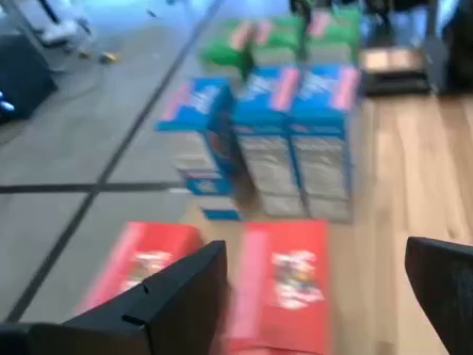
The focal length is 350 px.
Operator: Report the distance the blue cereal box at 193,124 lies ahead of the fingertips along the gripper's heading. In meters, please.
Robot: 0.171 meters
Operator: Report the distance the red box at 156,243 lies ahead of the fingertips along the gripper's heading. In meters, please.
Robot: 0.068 meters
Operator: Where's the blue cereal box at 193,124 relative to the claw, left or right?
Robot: left
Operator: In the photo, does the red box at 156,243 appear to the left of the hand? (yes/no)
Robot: yes
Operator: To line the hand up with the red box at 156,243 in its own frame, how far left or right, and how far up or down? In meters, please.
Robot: left: 0.079 meters and down: 0.032 meters
